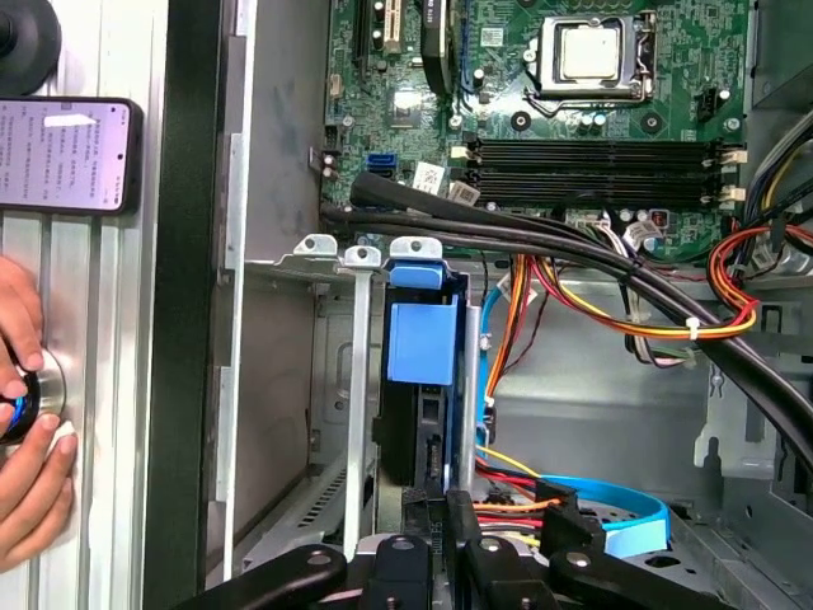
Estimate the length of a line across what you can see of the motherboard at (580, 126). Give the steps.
Real span ≈ 24.5 cm
Edge pixels: (325, 122), (741, 130)
Apparent span = √((741 − 325)² + (130 − 122)²) = 416 px
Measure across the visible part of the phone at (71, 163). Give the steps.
Real span ≈ 7.9 cm
Edge pixels: (71, 98), (71, 212)
Apparent span = 212 − 98 = 114 px
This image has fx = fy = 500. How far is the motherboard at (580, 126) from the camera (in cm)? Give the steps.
Distance from the camera = focal length × real span ÷ apparent span = 500 × 24.5 ÷ 416 = 29.4 cm
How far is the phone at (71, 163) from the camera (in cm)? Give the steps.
Distance from the camera = focal length × real span ÷ apparent span = 500 × 7.9 ÷ 114 = 34.6 cm
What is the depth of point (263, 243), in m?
0.244
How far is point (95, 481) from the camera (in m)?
0.356
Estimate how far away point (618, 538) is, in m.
0.135
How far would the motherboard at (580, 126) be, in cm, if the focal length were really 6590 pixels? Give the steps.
Distance from the camera = focal length × real span ÷ apparent span = 6590 × 24.5 ÷ 416 = 388.1 cm
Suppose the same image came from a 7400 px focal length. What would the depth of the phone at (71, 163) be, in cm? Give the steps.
Distance from the camera = focal length × real span ÷ apparent span = 7400 × 7.9 ÷ 114 = 512.8 cm
